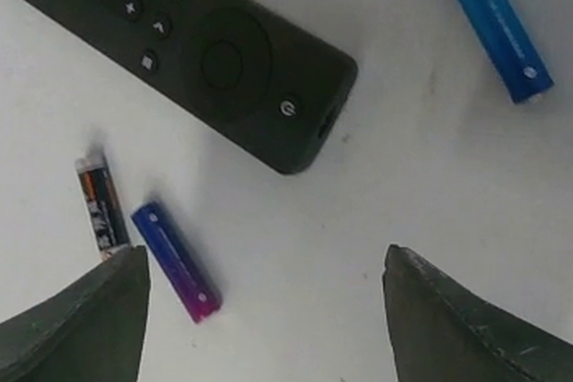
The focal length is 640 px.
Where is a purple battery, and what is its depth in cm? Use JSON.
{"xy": [174, 260], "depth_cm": 21.1}
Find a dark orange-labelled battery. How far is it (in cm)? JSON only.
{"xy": [101, 205], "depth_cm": 22.3}
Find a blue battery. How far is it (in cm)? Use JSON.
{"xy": [494, 18], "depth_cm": 15.2}
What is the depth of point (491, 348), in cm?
8.8
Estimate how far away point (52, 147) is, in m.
0.240
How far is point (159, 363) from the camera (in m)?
0.229
